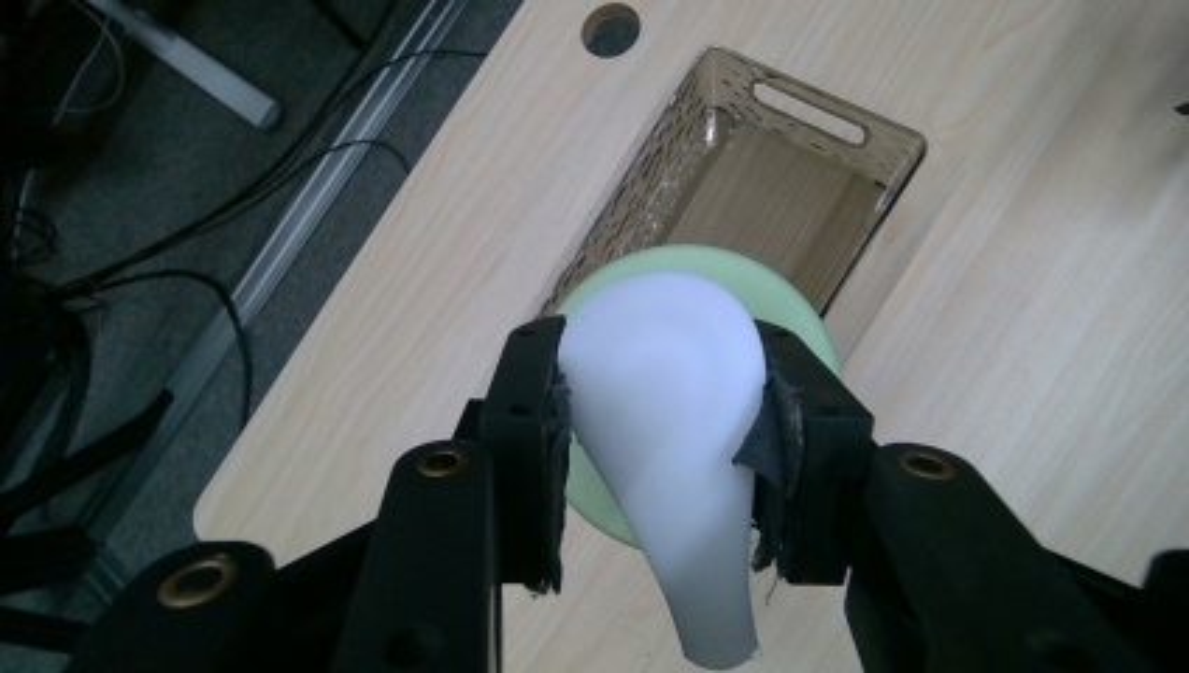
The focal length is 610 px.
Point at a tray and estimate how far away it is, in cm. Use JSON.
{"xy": [769, 172], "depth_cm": 45.0}
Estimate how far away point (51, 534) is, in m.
1.252
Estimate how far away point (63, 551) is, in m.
1.250
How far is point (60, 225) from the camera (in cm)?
141.2
